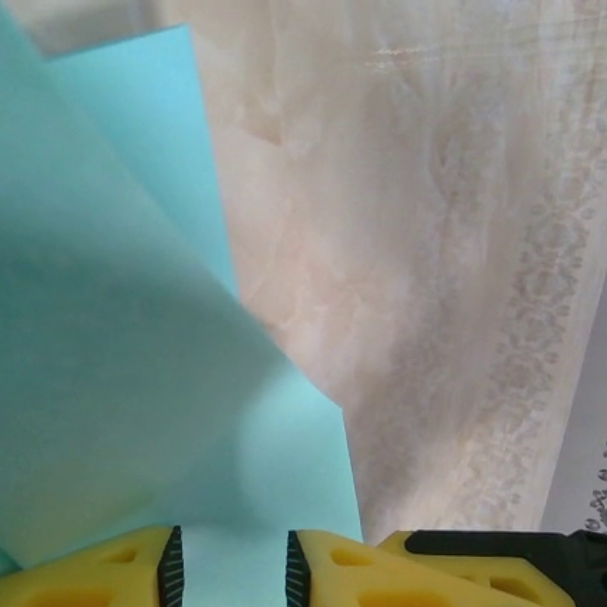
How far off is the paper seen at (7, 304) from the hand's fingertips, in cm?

5.5

